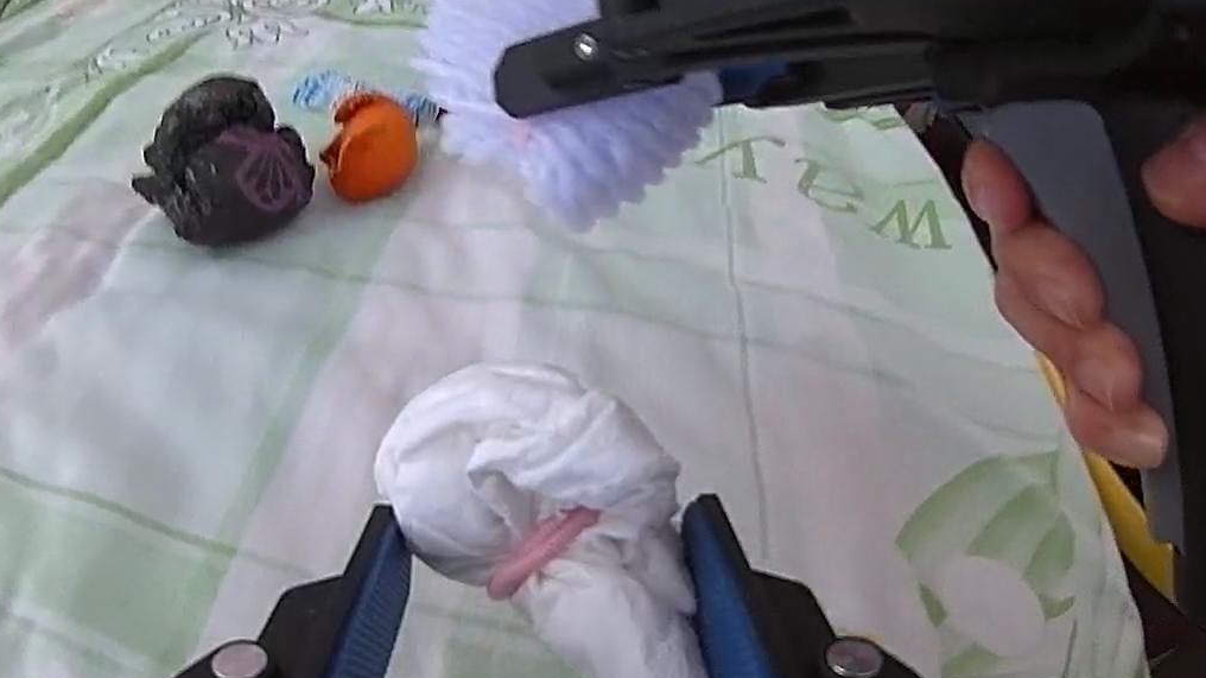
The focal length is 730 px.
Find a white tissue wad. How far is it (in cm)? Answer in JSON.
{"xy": [532, 473], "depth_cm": 10.9}
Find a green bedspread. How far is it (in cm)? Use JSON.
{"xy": [69, 437], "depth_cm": 20.2}
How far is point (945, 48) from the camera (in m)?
0.101
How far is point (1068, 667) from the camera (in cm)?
18.5
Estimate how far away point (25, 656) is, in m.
0.143
